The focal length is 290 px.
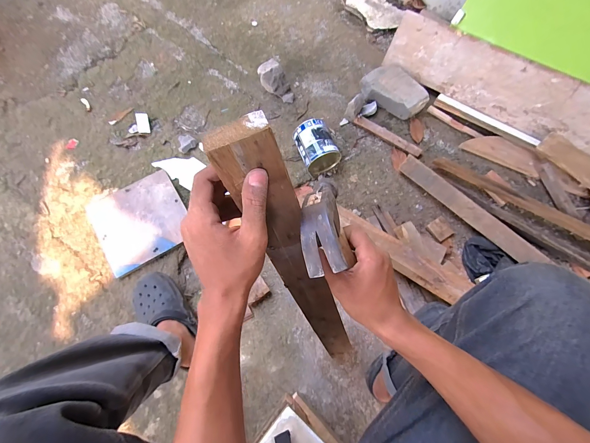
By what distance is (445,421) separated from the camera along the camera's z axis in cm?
36.0

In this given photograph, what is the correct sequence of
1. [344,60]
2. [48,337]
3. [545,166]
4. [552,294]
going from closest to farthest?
[552,294]
[48,337]
[545,166]
[344,60]

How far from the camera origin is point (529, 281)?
333 millimetres

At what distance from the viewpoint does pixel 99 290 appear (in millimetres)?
794

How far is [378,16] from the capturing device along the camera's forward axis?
1.109 m

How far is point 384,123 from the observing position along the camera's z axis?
0.970 meters

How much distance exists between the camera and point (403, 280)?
2.528ft

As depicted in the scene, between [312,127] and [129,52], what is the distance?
0.820 m

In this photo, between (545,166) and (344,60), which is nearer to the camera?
(545,166)

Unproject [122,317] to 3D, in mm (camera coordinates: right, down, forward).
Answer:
(-461, 255, 767)

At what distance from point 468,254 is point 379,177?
1.083 feet

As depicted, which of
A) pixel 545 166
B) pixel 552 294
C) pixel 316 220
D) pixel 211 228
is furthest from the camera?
pixel 545 166

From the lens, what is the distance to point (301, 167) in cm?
92.8

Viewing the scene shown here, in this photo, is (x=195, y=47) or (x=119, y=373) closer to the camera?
(x=119, y=373)

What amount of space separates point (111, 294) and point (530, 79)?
1350 mm

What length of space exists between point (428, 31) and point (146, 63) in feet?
3.270

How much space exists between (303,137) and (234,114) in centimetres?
29.8

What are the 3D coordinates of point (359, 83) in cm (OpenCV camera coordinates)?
(22.5, -47.8, 99.6)

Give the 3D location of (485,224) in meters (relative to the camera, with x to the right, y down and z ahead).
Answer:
(0.532, 0.007, 0.801)

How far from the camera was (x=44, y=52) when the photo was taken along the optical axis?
1.142 metres

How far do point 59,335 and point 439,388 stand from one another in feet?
2.996

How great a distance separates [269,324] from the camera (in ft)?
2.509

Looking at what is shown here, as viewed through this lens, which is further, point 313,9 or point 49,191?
point 313,9
